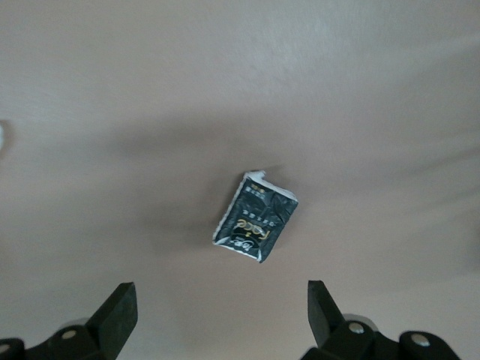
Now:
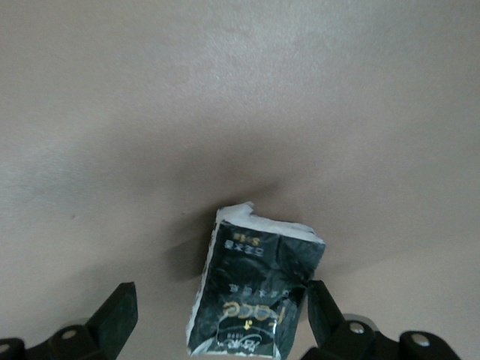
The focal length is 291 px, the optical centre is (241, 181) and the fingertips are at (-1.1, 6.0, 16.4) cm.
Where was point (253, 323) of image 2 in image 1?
[251, 234]
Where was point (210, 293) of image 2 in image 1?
[232, 212]
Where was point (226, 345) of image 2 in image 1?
[234, 242]
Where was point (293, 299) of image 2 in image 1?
[275, 228]
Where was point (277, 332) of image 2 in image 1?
[262, 243]
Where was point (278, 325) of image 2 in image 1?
[264, 239]
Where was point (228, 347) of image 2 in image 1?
[234, 244]
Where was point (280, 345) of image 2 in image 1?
[262, 251]
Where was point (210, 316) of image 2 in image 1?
[230, 225]
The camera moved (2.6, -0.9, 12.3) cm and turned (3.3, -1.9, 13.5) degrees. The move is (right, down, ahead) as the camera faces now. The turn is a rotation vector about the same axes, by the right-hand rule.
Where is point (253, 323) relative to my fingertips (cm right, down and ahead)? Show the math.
Same point in image 1: (251, 234)
Lens distortion: small
Corrected for the turn = (251, 234) rotated by (-3.3, 1.9, -13.5) degrees = (275, 246)
Parallax in y = 246 - 323 = -77 px
Pixels from centre = 246 - 181 = 65 px
Depth = (focal length * move down - pixels from centre * move ahead) / parallax = (291 * (-0.9) - 65 * 12.3) / (-77) = (-261.9 - 799.5) / (-77) = -1061.4 / (-77) = 13.8 cm
Right of the camera = (x - centre x) * depth / focal length = (253 - 241) * 13.8 / 291 = 0.6 cm
Down from the camera = (y - centre y) * depth / focal length = (323 - 181) * 13.8 / 291 = 6.7 cm
Offset = (right, down, depth) - fingertips = (0.6, 6.7, 13.8) - (-1.1, 6.0, 16.4) = (1.7, 0.7, -2.6) cm
Is that point where the fingertips would close? maybe
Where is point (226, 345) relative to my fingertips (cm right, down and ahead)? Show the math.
Same point in image 1: (234, 242)
Lens distortion: small
Corrected for the turn = (234, 242) rotated by (-3.3, 1.9, -13.5) degrees = (260, 258)
Parallax in y = 258 - 345 = -87 px
Pixels from centre = 258 - 181 = 77 px
Depth = (focal length * move down - pixels from centre * move ahead) / parallax = (291 * (-0.9) - 77 * 12.3) / (-87) = (-261.9 - 947.1) / (-87) = -1209 / (-87) = 13.9 cm
Right of the camera = (x - centre x) * depth / focal length = (226 - 241) * 13.9 / 291 = -0.7 cm
Down from the camera = (y - centre y) * depth / focal length = (345 - 181) * 13.9 / 291 = 7.8 cm
Offset = (right, down, depth) - fingertips = (-0.7, 7.8, 13.9) - (-1.1, 6.0, 16.4) = (0.4, 1.8, -2.5) cm
Is that point where the fingertips would close? maybe
